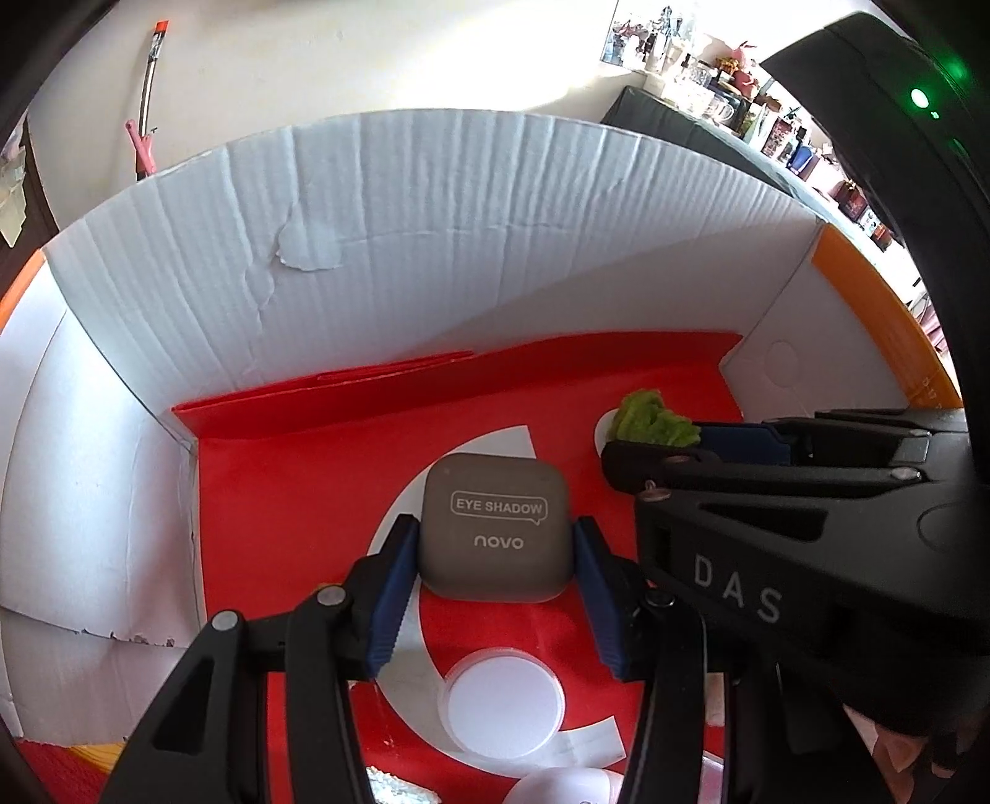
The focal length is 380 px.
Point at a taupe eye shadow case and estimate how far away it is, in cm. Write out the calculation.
Pixel: (495, 526)
Edges: (421, 524), (571, 532)
Apparent span = √((571 − 421)² + (532 − 524)²) = 150 px
Physical span ≈ 4.5 cm
Depth = focal length × physical span ÷ apparent span = 380 × 4.5 ÷ 150 = 11.4 cm
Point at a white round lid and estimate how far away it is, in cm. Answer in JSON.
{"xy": [502, 705], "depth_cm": 9.3}
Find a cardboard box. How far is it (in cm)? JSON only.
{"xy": [434, 235], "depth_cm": 8.9}
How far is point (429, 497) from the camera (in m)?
0.11
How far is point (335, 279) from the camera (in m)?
0.09
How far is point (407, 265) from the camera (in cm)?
9.4
